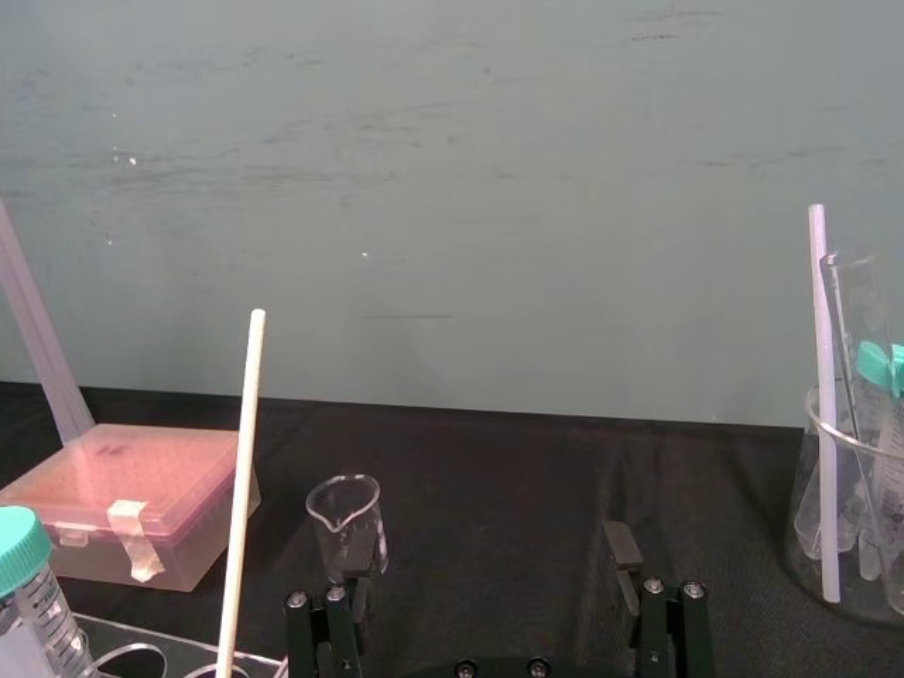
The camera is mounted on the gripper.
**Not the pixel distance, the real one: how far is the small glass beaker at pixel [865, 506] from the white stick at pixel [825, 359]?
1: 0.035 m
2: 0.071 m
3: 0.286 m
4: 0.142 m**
2

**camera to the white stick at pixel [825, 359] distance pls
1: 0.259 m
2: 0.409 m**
1

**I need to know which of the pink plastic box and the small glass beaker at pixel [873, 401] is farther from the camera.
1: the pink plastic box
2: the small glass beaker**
1

